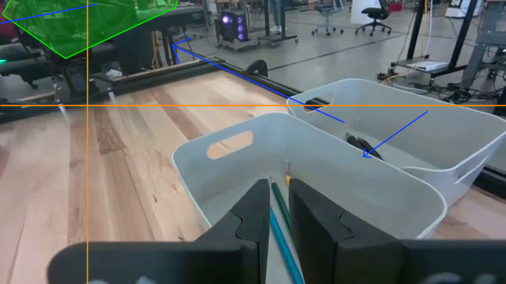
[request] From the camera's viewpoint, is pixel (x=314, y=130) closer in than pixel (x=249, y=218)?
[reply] no
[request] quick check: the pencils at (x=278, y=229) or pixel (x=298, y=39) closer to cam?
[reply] the pencils at (x=278, y=229)
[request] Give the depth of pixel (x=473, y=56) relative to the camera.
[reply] 244.2 cm
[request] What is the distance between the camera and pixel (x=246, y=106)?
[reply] 52.5 cm
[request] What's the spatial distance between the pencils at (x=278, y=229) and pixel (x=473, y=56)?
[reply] 315.9 cm
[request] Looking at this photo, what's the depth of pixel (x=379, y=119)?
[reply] 36.4 cm
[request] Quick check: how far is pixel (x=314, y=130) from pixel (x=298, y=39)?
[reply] 538.1 cm
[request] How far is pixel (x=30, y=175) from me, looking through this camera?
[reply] 37.2 cm
